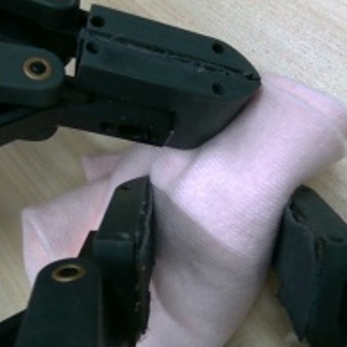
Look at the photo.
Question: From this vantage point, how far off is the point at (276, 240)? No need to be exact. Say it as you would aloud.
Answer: Eight centimetres.

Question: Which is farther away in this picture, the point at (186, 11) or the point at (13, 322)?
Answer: The point at (186, 11).

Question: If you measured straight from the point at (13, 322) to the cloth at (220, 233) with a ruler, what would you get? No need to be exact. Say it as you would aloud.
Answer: Four centimetres.

